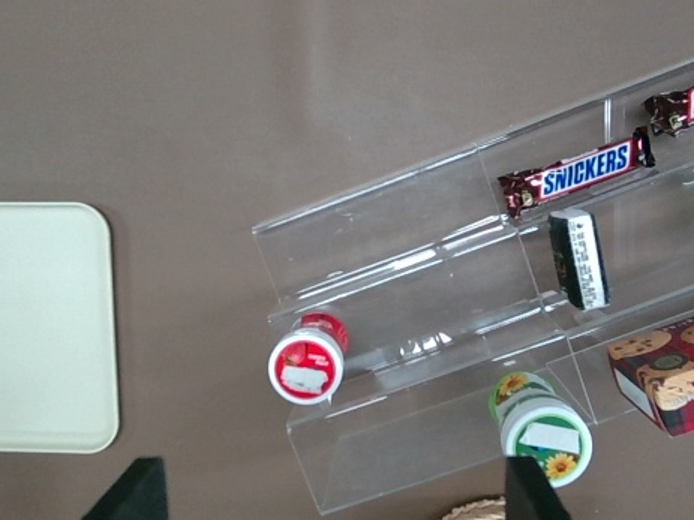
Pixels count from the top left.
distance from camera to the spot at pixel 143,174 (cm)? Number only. 59.4
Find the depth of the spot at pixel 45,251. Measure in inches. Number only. 24.1
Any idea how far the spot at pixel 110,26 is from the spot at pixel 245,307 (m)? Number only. 0.298
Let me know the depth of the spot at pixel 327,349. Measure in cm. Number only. 42.4
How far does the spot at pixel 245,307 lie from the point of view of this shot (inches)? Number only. 23.6
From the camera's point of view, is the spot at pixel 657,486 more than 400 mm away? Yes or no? Yes.
